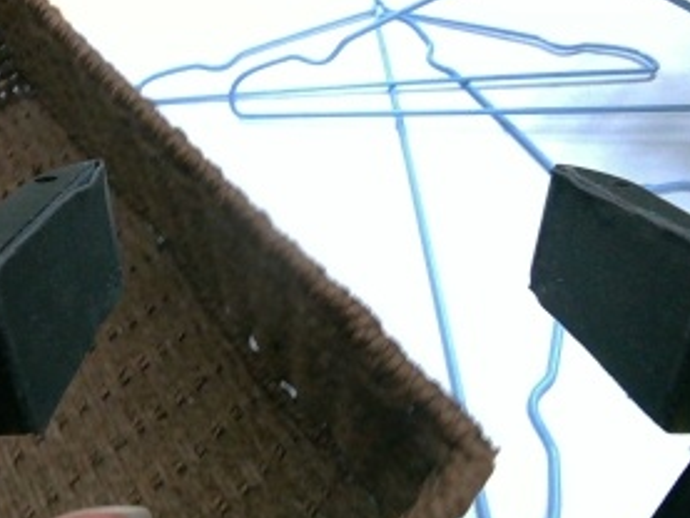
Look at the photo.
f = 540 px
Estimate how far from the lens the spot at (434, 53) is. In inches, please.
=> roughly 16.9 in
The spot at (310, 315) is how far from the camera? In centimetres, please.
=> roughly 17.3 cm
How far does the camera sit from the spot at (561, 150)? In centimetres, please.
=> roughly 37.8 cm
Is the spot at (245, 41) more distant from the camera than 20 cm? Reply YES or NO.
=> YES
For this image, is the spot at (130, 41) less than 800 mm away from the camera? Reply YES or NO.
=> YES
